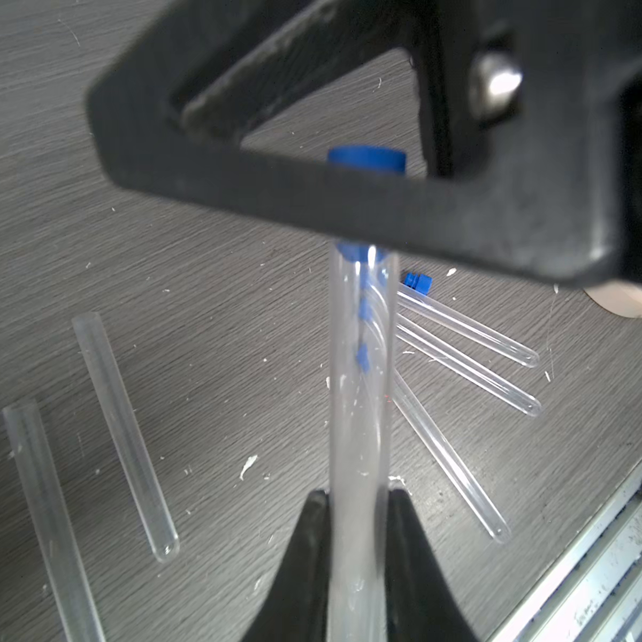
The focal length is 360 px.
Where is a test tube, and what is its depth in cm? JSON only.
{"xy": [93, 342], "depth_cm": 23.7}
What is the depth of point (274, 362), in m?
0.258
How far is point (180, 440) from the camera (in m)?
0.232
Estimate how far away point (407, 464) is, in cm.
25.9
